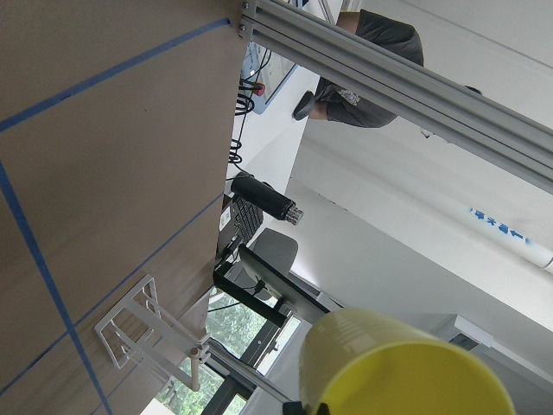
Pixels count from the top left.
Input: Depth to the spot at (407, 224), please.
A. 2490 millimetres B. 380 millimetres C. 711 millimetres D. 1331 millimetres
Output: A. 2490 millimetres
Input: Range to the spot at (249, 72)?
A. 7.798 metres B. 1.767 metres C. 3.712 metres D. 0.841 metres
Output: D. 0.841 metres
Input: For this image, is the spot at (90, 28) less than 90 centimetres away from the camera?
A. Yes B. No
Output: A. Yes
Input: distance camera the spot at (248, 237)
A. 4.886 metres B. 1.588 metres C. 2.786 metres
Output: B. 1.588 metres
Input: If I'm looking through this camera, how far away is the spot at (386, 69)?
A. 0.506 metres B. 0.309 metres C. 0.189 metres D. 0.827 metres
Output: A. 0.506 metres
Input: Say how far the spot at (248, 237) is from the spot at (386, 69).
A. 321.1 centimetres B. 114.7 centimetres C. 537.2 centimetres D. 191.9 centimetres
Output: B. 114.7 centimetres
